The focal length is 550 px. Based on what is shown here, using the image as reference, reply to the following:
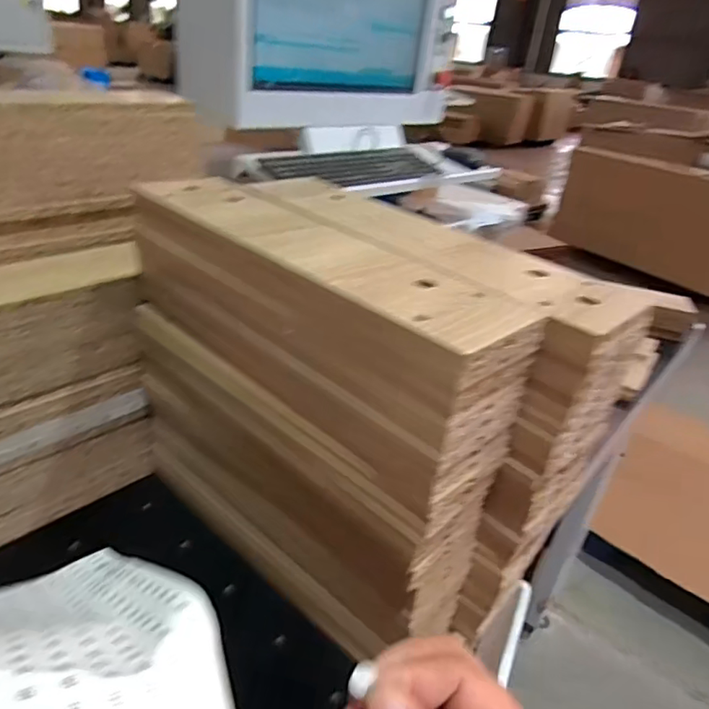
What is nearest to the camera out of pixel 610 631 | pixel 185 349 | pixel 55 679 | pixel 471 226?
pixel 55 679

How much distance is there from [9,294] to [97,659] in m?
0.430

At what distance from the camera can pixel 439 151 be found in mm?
1328

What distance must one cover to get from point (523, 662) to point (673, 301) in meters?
1.024

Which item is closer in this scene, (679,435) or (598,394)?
(598,394)

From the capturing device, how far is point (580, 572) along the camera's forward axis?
1.667 meters

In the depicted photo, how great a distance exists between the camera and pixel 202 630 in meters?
0.232

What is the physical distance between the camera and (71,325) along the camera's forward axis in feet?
1.789

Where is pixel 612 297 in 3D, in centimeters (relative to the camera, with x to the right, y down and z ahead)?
(18.4, -4.1, 39.1)

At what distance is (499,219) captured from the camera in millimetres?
1425

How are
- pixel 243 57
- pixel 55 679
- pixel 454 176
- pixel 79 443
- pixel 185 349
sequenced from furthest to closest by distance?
1. pixel 454 176
2. pixel 243 57
3. pixel 79 443
4. pixel 185 349
5. pixel 55 679

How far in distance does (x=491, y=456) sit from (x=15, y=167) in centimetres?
52.2

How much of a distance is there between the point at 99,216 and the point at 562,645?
162.6 centimetres

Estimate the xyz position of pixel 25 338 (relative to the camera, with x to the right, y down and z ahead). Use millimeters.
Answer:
(-310, -15, 516)

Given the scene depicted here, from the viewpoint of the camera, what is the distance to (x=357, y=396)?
0.367 meters

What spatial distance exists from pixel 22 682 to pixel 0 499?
0.438 meters

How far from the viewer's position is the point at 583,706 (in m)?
1.491

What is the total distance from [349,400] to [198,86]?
36.10 inches

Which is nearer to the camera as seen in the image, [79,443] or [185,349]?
[185,349]

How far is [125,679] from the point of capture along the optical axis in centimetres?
19.8

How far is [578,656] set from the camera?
1.551 meters

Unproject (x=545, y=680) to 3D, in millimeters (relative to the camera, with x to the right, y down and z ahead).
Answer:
(515, 879, 1479)

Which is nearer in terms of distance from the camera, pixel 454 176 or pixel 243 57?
pixel 243 57
